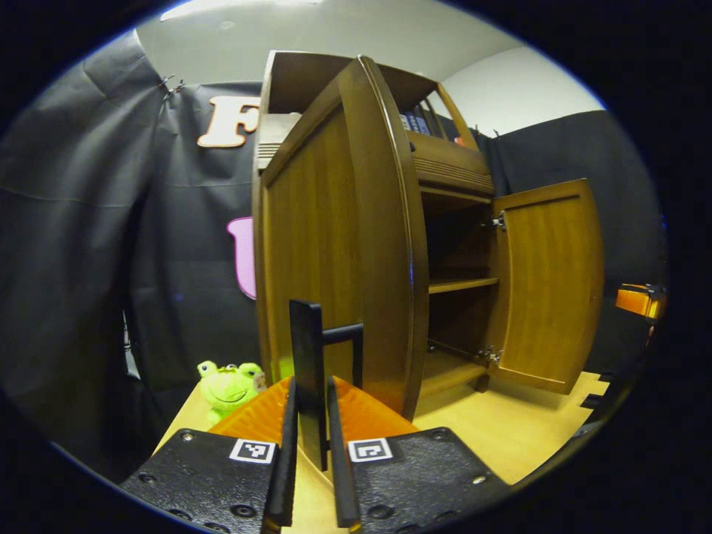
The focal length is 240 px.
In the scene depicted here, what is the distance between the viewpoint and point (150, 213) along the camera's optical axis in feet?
1.51

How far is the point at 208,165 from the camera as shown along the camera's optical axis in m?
0.60

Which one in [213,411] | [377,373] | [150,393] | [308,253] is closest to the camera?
[377,373]

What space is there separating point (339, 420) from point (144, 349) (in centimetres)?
66.7

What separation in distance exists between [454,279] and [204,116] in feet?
3.37

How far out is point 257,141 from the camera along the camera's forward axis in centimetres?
30.9

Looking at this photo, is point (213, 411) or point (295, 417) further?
point (213, 411)

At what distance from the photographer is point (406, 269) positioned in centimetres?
11.4

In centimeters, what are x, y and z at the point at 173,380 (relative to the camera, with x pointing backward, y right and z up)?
(-47.6, -52.7, -39.9)

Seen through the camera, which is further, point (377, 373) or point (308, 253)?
point (308, 253)

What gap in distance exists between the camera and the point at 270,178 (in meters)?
0.29

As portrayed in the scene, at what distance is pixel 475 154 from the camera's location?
489 mm

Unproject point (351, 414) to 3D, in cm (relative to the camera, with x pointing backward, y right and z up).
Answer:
(-8.9, 0.1, -7.6)

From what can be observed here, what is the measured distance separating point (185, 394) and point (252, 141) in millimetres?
1001

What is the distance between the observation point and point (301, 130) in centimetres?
20.4

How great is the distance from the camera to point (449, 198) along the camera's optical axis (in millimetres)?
475

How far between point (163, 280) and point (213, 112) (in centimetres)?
71.5

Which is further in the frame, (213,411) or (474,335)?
(474,335)

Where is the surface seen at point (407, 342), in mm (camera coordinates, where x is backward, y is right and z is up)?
(-114, 28, -43)

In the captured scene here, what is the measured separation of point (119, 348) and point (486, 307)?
3.155ft

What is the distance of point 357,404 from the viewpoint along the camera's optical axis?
99mm

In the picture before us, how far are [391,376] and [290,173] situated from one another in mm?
245

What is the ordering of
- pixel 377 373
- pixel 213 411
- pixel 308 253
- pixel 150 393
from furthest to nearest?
pixel 150 393 > pixel 213 411 > pixel 308 253 > pixel 377 373
